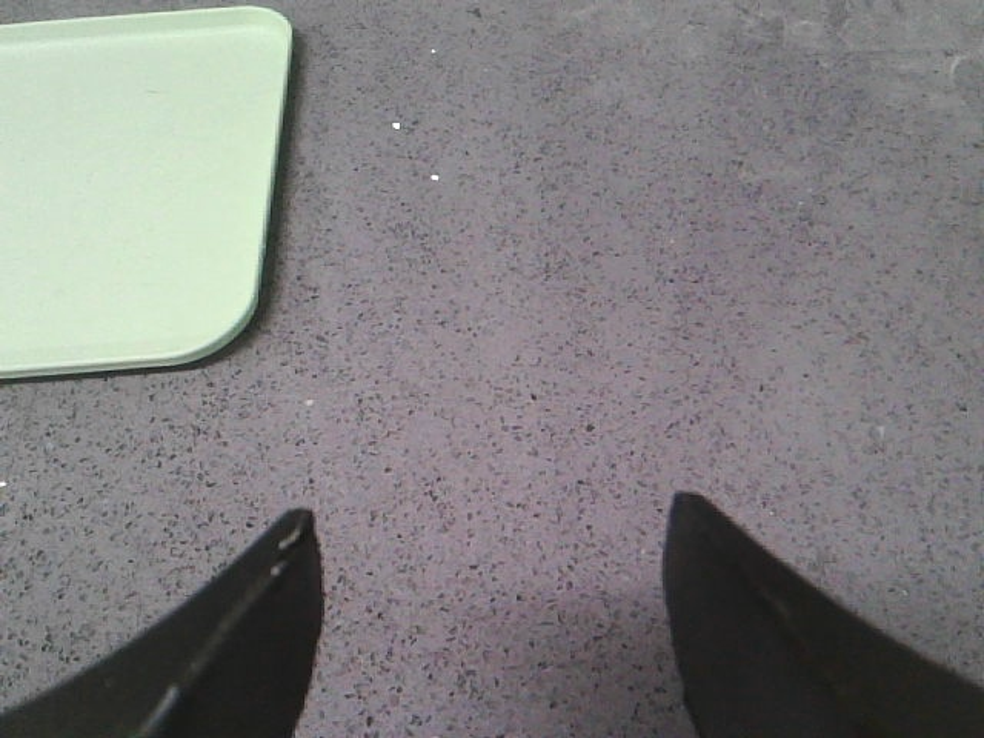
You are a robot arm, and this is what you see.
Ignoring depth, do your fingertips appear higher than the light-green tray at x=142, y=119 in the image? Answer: No.
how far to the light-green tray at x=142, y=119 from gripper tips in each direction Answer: Left by 0.201m / up by 0.042m / forward by 0.351m.
